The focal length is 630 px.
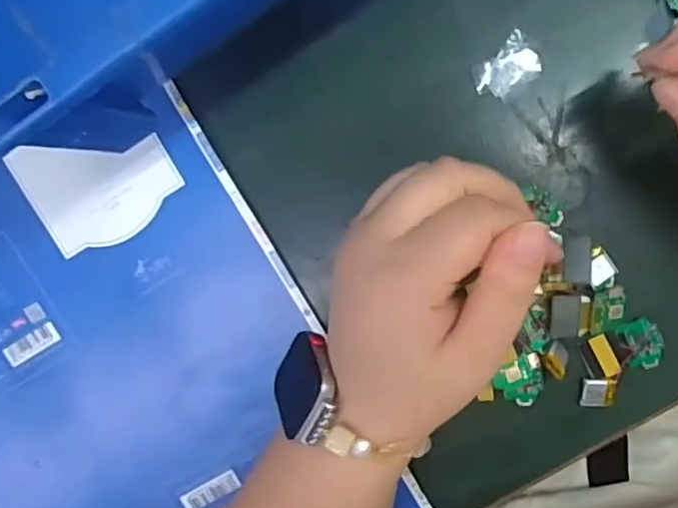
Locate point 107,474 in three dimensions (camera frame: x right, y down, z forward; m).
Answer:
(-0.122, 0.121, 0.360)

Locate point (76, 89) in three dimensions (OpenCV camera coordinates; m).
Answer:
(-0.077, -0.049, 0.204)

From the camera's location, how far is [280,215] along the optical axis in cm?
32.4

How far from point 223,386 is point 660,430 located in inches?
9.91

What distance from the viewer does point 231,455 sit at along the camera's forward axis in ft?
1.131

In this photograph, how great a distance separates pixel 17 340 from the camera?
35.7 centimetres

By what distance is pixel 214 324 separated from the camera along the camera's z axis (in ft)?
1.114

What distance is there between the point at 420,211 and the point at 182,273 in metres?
0.157

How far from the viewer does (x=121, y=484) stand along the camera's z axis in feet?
1.179

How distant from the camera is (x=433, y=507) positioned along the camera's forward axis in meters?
0.321

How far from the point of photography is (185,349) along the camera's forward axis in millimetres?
345

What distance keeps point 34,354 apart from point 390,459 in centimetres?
21.2

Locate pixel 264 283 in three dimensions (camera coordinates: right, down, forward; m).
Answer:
(-0.035, 0.016, 0.327)

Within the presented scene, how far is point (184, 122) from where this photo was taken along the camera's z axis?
1.063 feet

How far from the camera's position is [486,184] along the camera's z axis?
0.232 meters
